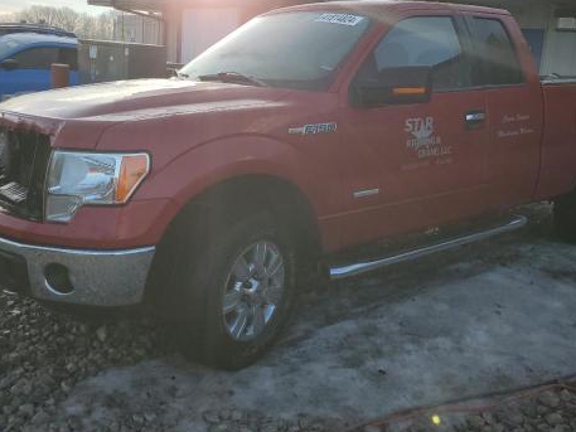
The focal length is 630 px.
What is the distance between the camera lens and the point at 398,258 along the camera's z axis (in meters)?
3.92

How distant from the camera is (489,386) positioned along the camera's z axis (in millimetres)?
3299

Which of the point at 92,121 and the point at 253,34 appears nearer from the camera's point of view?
the point at 92,121

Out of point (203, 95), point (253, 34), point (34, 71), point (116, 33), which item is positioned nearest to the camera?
point (203, 95)

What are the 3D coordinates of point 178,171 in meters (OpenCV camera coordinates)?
(-0.50, -0.20, 2.89)

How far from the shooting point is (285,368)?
339cm

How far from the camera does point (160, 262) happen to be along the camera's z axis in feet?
9.84

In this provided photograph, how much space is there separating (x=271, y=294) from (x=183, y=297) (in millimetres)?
552

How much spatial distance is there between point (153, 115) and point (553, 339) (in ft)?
9.04

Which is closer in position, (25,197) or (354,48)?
(25,197)

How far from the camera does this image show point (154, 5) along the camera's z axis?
20045mm

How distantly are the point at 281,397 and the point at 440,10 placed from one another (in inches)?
111

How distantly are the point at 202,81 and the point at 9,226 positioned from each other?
151 cm

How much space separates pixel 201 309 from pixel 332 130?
1.22 m

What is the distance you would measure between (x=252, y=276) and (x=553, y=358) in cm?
184

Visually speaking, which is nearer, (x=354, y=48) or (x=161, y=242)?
(x=161, y=242)

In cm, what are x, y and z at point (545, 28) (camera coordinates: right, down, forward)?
(468, -342, 1105)

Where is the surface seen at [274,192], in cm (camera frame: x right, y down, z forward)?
(-7, -13, 332)

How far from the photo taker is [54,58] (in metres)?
10.9

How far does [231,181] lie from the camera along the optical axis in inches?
123

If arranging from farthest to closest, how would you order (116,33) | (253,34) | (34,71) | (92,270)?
1. (116,33)
2. (34,71)
3. (253,34)
4. (92,270)

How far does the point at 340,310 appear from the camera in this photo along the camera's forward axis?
4170 millimetres

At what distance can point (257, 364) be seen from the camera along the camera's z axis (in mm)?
3420
